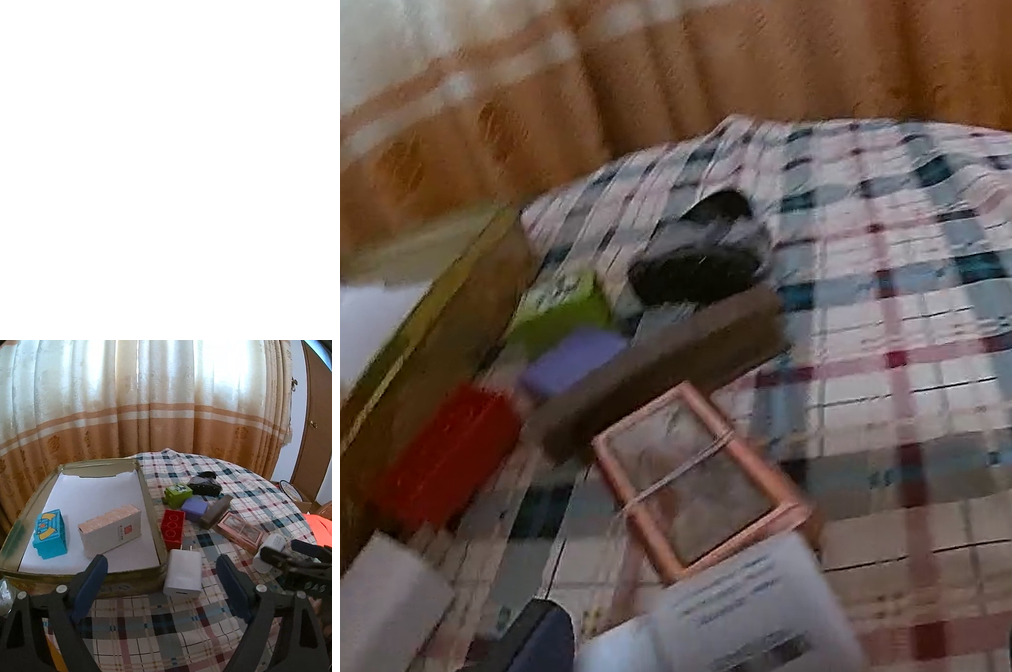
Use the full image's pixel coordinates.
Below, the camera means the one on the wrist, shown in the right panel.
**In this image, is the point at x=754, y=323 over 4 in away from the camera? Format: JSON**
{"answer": true}

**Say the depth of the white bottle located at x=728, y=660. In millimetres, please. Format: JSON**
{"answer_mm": 98}

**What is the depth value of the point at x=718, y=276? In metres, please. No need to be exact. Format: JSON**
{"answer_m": 0.25}

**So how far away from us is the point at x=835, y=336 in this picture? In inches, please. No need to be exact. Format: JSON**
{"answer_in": 9}

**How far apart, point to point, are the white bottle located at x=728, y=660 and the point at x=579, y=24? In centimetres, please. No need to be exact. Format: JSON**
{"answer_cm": 68}

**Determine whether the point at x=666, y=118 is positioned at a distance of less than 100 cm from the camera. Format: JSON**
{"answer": true}

